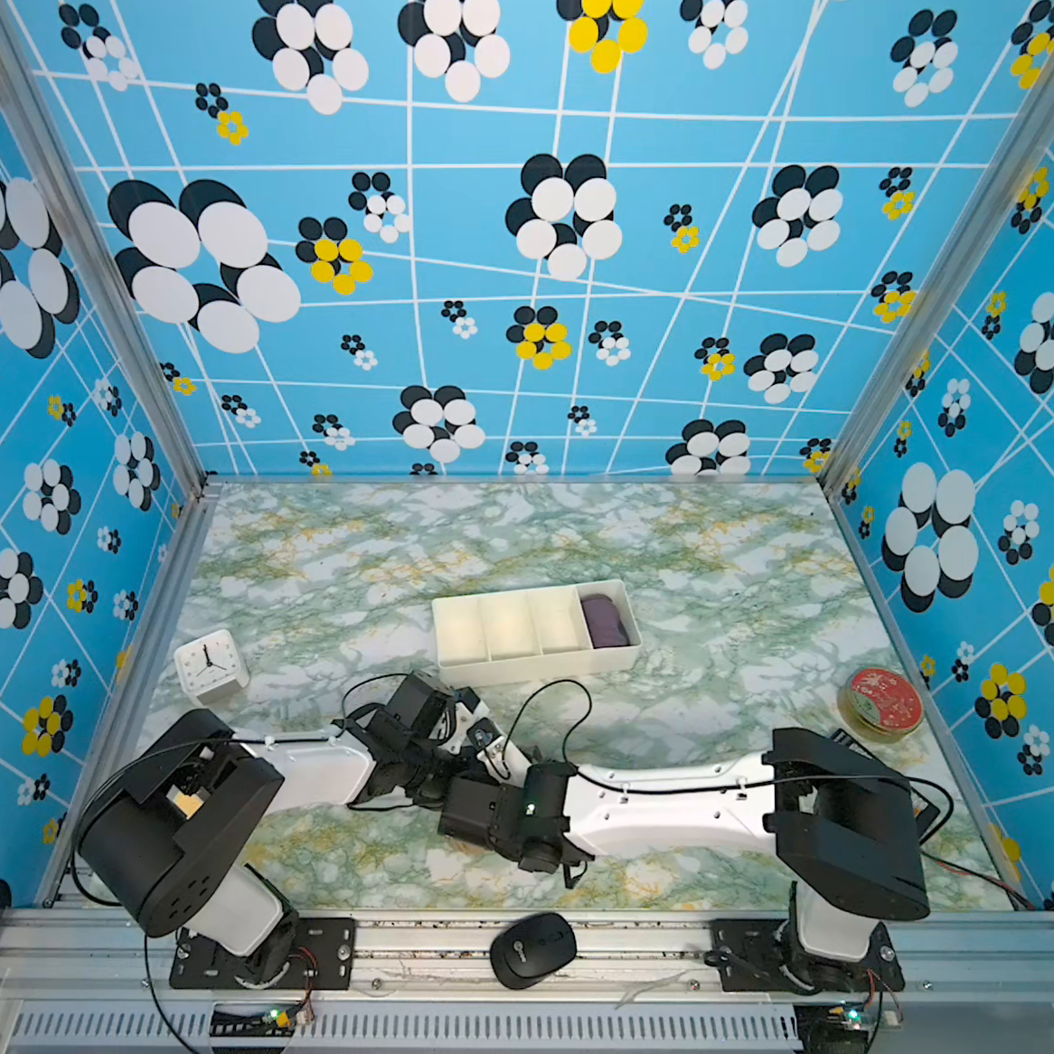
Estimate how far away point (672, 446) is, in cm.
122.4
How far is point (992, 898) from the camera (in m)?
0.789
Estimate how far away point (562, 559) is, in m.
1.116
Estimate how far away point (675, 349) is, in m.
1.061
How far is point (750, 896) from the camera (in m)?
0.793
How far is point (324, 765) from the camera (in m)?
0.579
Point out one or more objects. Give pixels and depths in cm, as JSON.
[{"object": "black computer mouse", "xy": [524, 950], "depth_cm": 73.0}, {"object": "round red lid tin", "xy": [877, 704], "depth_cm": 90.3}, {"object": "purple rolled sock", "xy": [604, 621], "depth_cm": 97.0}]
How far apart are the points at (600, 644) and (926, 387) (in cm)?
64.1
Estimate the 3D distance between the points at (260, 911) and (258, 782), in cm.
23.6
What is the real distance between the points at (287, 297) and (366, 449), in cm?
31.6
